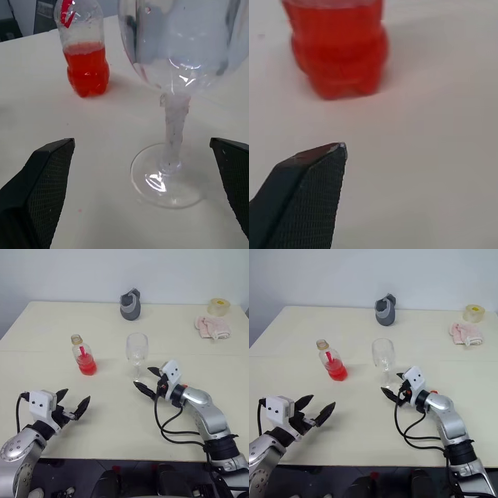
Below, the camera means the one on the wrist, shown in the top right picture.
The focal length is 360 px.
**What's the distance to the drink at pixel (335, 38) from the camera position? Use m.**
0.203m

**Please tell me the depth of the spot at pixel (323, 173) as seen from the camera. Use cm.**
8.9cm

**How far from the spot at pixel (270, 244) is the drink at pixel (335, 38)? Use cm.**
15.5cm

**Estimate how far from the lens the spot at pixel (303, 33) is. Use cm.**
20.5cm

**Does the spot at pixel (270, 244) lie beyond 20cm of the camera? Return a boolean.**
false

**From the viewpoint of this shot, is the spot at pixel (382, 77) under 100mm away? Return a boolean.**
false

